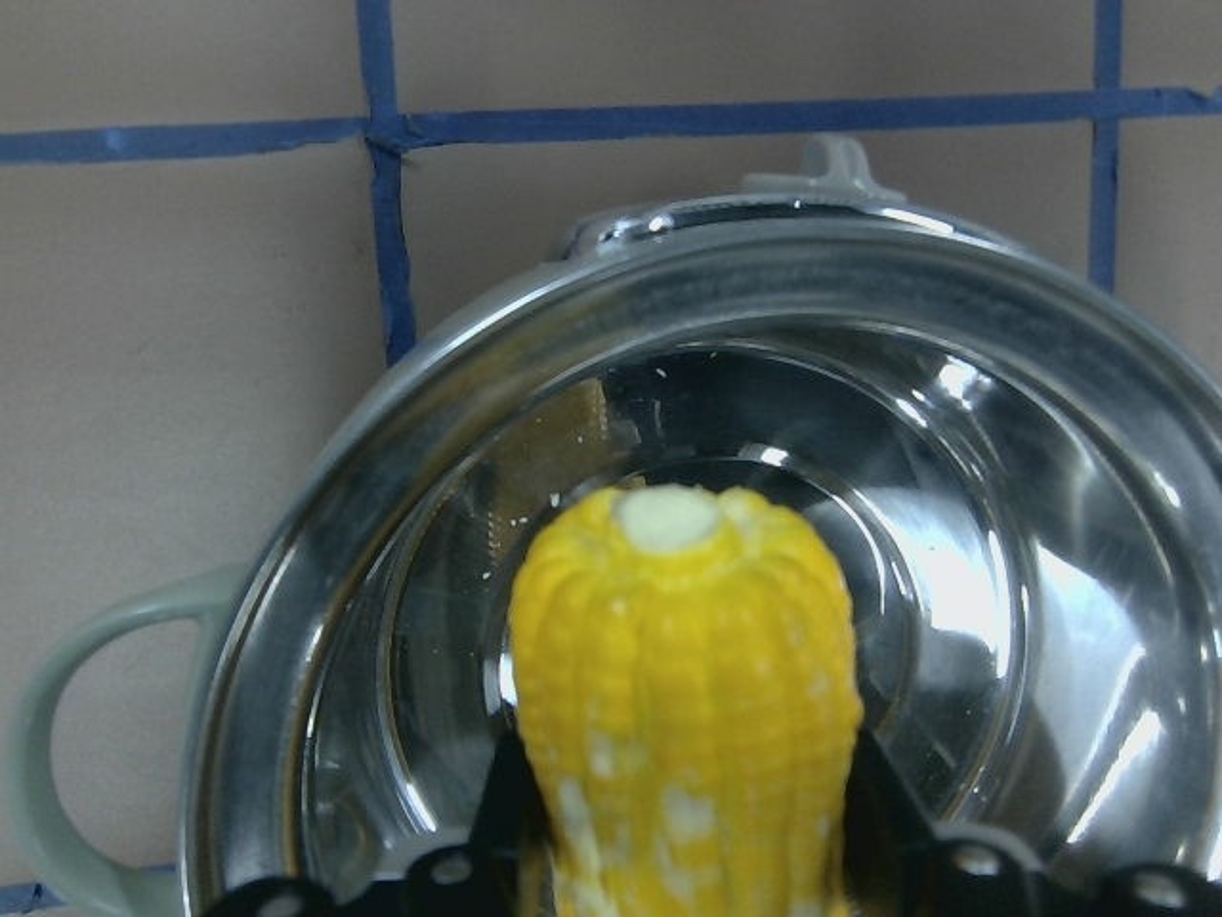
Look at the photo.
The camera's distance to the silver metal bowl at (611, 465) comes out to 0.26 meters.
